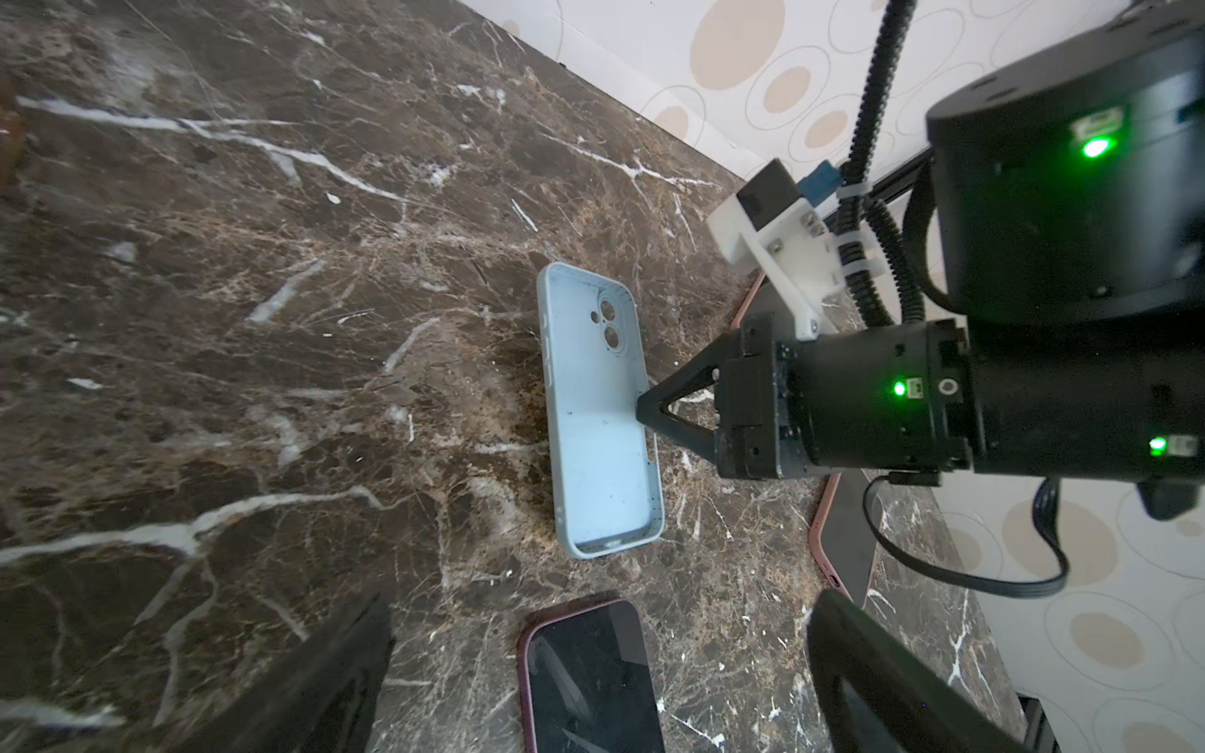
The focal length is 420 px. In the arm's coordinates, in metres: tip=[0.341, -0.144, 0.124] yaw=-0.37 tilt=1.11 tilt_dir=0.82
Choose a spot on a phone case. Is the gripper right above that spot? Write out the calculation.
Phone case: at (596, 378)
Spot straight below the gripper: (423, 627)
Error right in the picture: about 0.066 m
Error up in the picture: about 0.119 m
Picture right, in the arm's axes = (cos(yaw), sin(yaw)) = (cos(-0.37), sin(-0.37)) = (0.932, -0.362)
Picture up, in the arm's axes = (-sin(yaw), cos(yaw)) = (0.362, 0.932)
Move = error right * picture right + error up * picture up = 0.066 * (0.932, -0.362) + 0.119 * (0.362, 0.932) = (0.105, 0.087) m
Goal = tip + move = (0.341, -0.144) + (0.105, 0.087) = (0.446, -0.057) m
Distance to move = sqrt(0.105^2 + 0.087^2) = 0.136 m
Lined up (within 0.02 m)? 0.136 >= 0.02, so no
